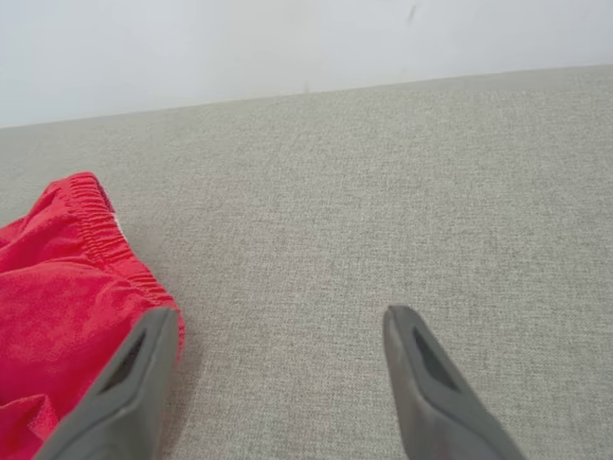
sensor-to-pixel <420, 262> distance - 0.237 m
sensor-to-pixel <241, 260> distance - 0.259 m
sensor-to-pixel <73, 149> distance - 0.407 m
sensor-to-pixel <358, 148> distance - 0.322 m
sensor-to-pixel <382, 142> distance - 0.323 m
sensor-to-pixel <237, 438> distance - 0.191 m
